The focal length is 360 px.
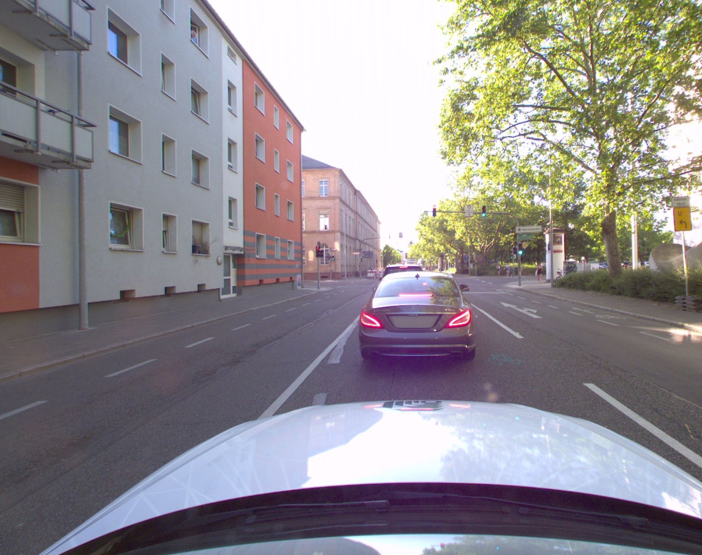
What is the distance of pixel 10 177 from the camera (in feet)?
29.1

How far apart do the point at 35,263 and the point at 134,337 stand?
270cm

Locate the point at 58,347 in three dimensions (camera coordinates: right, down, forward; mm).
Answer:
(-5745, 1363, 8350)

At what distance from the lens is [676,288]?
404 inches

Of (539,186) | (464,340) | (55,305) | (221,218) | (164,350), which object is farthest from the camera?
(539,186)

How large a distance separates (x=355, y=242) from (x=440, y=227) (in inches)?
682

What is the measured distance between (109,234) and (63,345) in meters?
3.92

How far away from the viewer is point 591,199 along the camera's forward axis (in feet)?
49.1

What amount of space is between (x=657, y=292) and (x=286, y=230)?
20.9 meters

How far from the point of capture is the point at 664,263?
39.0ft

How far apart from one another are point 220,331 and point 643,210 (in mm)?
19789

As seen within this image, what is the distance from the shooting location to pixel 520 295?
59.2 feet

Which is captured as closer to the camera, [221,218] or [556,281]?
[221,218]

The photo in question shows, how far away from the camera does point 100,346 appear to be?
8.44 meters

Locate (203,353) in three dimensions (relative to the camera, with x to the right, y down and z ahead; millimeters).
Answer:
(-2739, 1417, 7545)

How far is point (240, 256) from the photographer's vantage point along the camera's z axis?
19.4 meters

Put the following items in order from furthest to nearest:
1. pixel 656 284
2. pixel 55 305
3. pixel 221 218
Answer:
pixel 221 218 > pixel 656 284 > pixel 55 305

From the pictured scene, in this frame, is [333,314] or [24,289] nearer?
[24,289]

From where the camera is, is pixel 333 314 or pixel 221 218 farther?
pixel 221 218

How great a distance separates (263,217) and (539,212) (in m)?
44.9

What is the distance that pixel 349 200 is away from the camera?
175 ft

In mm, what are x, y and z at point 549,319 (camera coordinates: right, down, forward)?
(5666, 1180, 9504)

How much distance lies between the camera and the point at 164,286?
534 inches
